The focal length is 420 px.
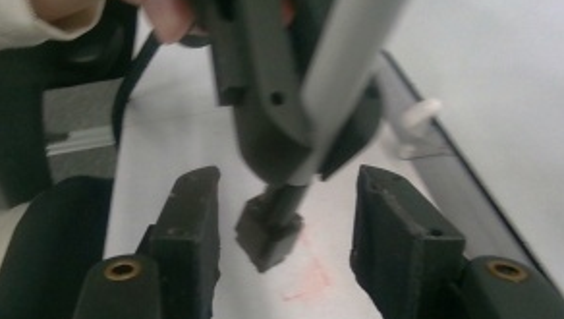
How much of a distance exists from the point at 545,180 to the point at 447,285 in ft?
0.46

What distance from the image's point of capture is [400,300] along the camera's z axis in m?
0.08

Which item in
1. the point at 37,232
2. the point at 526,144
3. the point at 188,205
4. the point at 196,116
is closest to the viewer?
the point at 188,205

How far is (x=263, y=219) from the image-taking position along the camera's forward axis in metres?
0.12

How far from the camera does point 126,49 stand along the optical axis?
415mm

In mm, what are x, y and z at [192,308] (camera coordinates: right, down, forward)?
(-16, 27, 73)

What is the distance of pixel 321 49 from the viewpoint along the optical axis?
0.259 ft

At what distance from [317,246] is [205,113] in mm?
142

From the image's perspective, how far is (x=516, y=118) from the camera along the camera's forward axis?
0.685ft

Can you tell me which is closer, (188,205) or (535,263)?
(188,205)

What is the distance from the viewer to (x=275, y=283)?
209mm

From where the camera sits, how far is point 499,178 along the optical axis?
20.0 centimetres

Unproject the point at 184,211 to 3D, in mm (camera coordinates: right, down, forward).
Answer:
(-20, 11, 84)

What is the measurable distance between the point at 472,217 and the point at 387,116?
3.67 inches

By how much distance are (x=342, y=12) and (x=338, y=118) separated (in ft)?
0.07

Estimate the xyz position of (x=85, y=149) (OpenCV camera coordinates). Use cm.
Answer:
(-72.1, -3.6, 149.6)

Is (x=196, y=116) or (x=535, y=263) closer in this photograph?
(x=535, y=263)

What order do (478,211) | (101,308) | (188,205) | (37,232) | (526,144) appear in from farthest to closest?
(37,232)
(478,211)
(526,144)
(188,205)
(101,308)

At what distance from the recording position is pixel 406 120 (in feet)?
0.81

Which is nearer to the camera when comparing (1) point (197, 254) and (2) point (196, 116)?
(1) point (197, 254)

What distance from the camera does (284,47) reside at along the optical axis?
9.0 cm

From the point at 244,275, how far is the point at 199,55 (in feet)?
0.74
